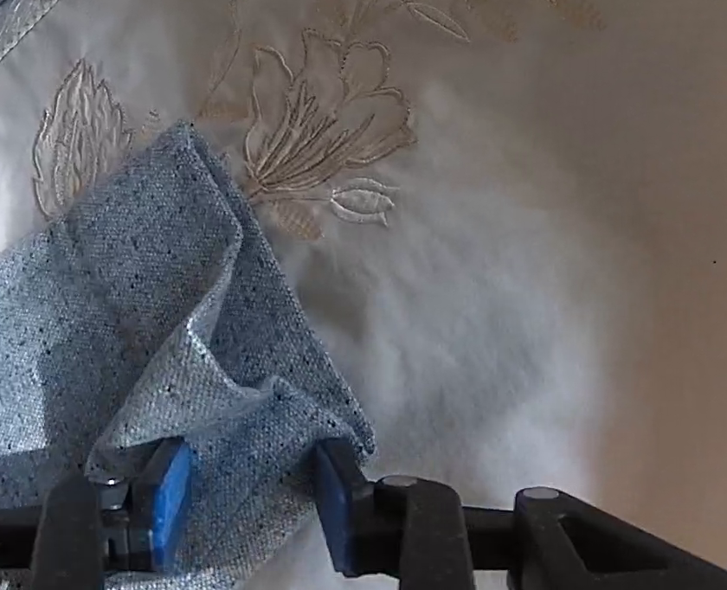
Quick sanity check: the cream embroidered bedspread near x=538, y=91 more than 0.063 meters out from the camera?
Yes

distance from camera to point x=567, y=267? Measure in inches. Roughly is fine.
About 6 inches from the camera.

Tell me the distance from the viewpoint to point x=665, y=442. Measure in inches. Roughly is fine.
Estimated at 6 inches.

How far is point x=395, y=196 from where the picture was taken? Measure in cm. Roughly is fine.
Roughly 17 centimeters from the viewpoint.

